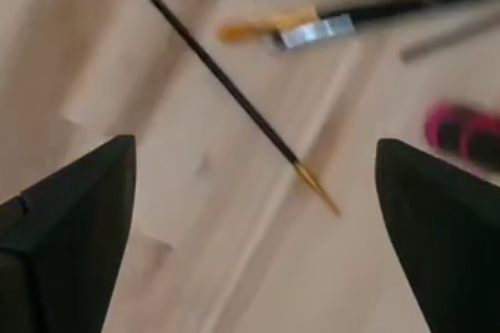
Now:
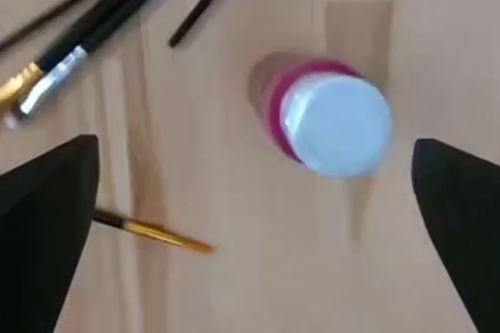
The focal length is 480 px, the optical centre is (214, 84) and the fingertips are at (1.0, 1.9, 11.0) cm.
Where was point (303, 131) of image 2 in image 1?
out of view
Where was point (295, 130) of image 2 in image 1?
out of view
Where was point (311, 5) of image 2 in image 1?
[495, 82]
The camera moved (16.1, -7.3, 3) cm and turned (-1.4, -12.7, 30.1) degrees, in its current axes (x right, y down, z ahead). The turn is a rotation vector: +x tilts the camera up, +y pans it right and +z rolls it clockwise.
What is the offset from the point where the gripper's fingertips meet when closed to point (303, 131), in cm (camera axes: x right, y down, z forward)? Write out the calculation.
Same point in image 1: out of view, so can't triangulate
Estimated depth ~ 12.5 cm
Right of the camera = (x - centre x) * depth / focal length = (303 - 214) * 12.5 / 480 = 2.3 cm
Down from the camera = (y - centre y) * depth / focal length = (131 - 84) * 12.5 / 480 = 1.2 cm
Offset = (right, down, depth) - fingertips = (2.3, 1.2, 12.5) - (1.0, 1.9, 11.0) = (1.3, -0.7, 1.5) cm
Between the fingers? no
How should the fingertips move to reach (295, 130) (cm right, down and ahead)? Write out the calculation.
Same point in image 1: out of view, so can't triangulate
Estimated depth ~ 12.6 cm
Right of the camera = (x - centre x) * depth / focal length = (295 - 214) * 12.6 / 480 = 2.1 cm
Down from the camera = (y - centre y) * depth / focal length = (130 - 84) * 12.6 / 480 = 1.2 cm
Offset = (right, down, depth) - fingertips = (2.1, 1.2, 12.6) - (1.0, 1.9, 11.0) = (1.1, -0.7, 1.6) cm
Between the fingers? no
